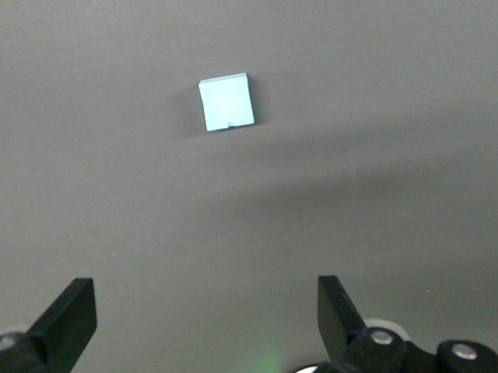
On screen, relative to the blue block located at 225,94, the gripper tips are lower.
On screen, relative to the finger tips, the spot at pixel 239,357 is lower.
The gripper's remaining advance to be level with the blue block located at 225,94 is 31.4 cm.
